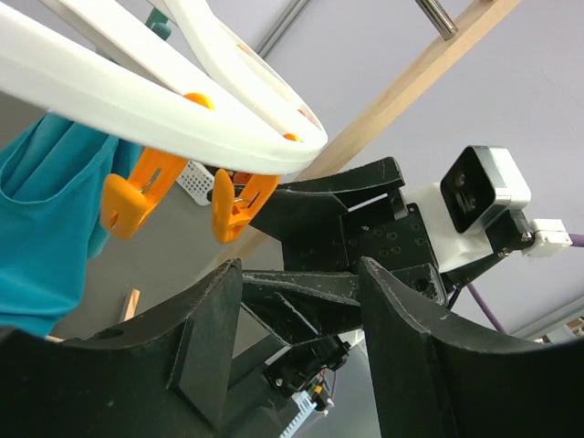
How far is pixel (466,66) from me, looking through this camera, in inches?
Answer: 31.8 in
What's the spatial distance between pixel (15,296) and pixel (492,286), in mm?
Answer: 896 mm
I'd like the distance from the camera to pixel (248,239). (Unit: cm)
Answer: 33.8 cm
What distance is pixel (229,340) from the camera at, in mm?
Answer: 125 mm
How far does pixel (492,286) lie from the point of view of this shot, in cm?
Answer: 83.3 cm
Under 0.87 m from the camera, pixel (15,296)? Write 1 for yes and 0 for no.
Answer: 1
